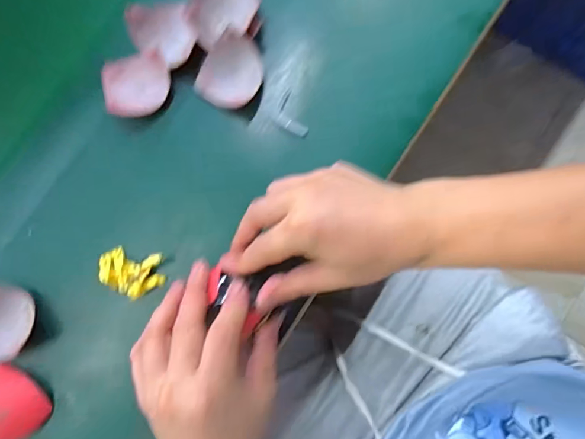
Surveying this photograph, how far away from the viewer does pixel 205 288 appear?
30.0 cm

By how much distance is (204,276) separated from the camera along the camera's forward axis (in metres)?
0.302

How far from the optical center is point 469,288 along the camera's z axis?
43.1cm

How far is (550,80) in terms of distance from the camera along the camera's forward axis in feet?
3.316

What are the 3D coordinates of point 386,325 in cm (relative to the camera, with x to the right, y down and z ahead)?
(11.5, 12.8, 44.6)

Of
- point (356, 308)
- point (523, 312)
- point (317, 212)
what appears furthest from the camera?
point (356, 308)

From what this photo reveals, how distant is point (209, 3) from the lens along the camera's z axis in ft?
1.113

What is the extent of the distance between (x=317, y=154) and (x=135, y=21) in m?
0.192

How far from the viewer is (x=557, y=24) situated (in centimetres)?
93.5

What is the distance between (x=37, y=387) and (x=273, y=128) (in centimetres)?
29.9

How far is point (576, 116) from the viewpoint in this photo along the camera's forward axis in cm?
100.6

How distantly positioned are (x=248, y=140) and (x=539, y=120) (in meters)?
1.026

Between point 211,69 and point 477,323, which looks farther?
point 477,323

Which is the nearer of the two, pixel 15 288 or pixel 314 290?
pixel 314 290

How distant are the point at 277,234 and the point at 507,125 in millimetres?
1054

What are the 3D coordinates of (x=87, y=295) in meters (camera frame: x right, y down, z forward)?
(-0.192, 0.072, 0.369)

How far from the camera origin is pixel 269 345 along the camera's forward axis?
299 mm

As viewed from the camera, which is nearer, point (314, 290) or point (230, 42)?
point (314, 290)

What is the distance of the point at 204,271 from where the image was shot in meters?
0.304

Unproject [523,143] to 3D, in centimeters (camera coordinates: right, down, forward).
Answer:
(66.7, -22.0, 104.0)

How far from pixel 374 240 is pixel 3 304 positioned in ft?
1.039

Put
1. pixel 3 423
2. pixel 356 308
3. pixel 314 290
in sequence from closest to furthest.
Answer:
1. pixel 314 290
2. pixel 3 423
3. pixel 356 308

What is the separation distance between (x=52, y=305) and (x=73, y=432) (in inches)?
4.62
